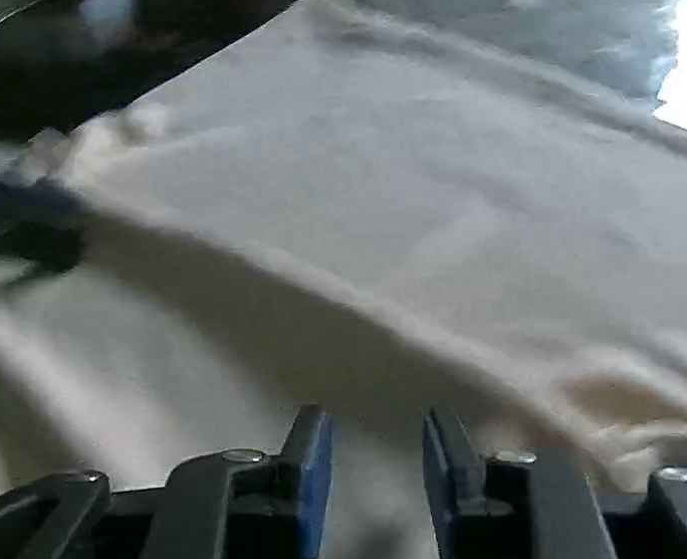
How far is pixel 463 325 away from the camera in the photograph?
0.231 m

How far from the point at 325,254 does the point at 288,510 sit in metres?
0.169

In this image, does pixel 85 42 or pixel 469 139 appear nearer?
pixel 469 139

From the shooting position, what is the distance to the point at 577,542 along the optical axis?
74mm

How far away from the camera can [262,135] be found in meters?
0.317

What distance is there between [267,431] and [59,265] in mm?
97

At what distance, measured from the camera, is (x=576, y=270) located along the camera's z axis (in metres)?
0.249

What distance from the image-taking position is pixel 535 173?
29.8cm

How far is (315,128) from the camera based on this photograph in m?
0.322

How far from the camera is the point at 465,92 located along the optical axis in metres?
0.348

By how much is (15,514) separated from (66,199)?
0.593 ft

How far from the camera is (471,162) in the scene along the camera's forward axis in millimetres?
302

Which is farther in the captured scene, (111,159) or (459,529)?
(111,159)

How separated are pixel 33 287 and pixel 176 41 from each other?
0.703 feet

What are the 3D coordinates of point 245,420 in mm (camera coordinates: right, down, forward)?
(-27, 38, 199)

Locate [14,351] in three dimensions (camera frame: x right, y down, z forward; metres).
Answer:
(-0.099, 0.022, 0.209)

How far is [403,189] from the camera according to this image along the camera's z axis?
28.7 centimetres

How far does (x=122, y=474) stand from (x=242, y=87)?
0.725ft

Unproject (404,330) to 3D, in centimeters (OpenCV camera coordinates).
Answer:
(1.7, 1.4, 20.9)

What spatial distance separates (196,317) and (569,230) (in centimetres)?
13.8

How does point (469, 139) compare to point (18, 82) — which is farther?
point (18, 82)

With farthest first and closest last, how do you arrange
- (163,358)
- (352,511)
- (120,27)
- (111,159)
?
(120,27) > (111,159) > (163,358) > (352,511)

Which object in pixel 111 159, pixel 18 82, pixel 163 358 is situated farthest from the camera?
pixel 18 82
